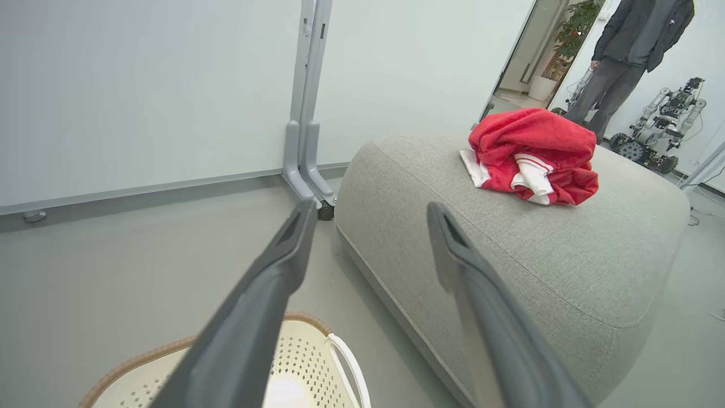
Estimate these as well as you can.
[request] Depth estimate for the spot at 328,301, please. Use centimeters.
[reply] Close to 61.5 centimetres.
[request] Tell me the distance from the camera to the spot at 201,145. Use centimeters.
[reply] Looks like 68.7 centimetres.
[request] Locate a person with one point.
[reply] 628,50
